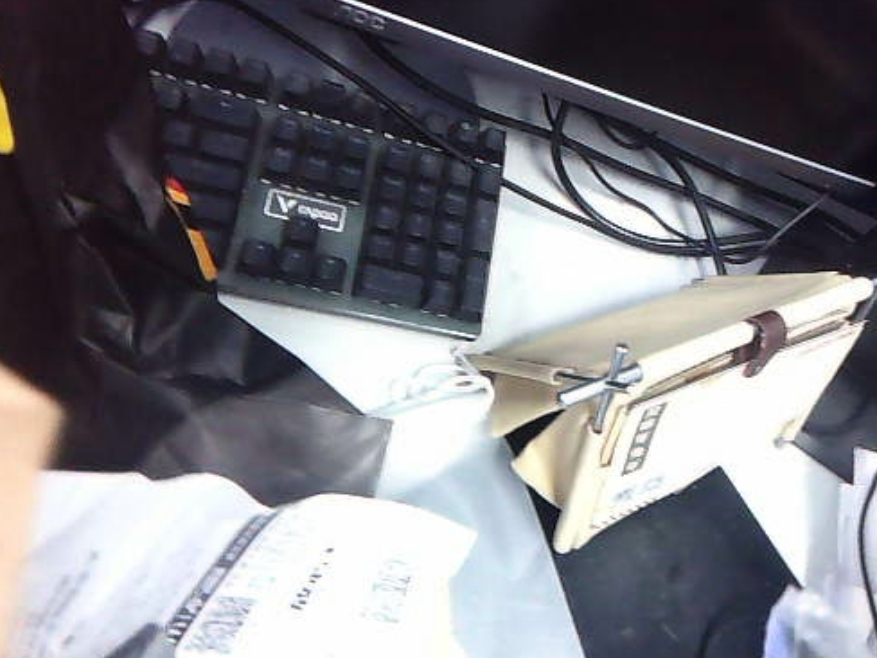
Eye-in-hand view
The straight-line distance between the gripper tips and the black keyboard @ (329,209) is 40.6 cm.
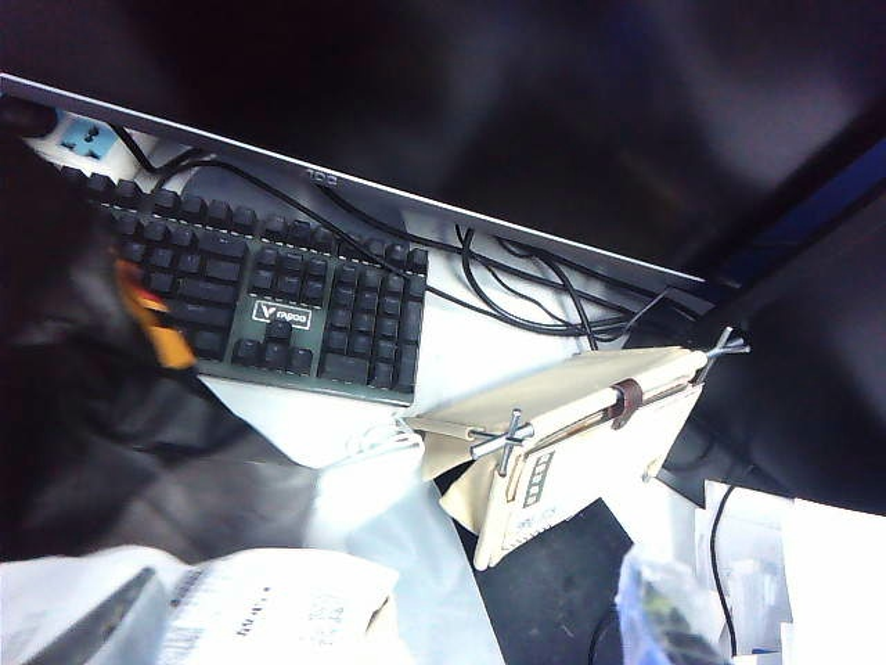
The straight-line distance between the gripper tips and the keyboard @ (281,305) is 41.8 cm.
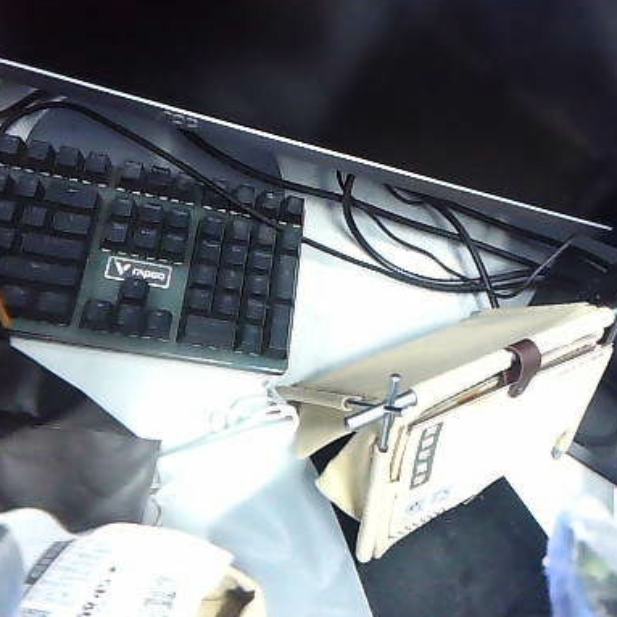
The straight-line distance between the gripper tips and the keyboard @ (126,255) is 43.9 cm.
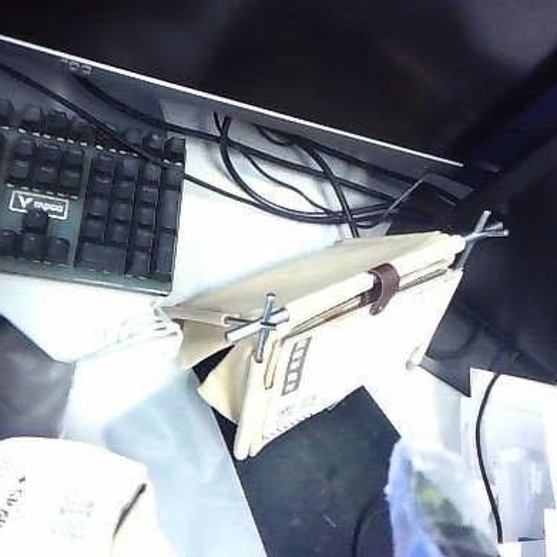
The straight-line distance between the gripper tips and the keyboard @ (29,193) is 43.3 cm.
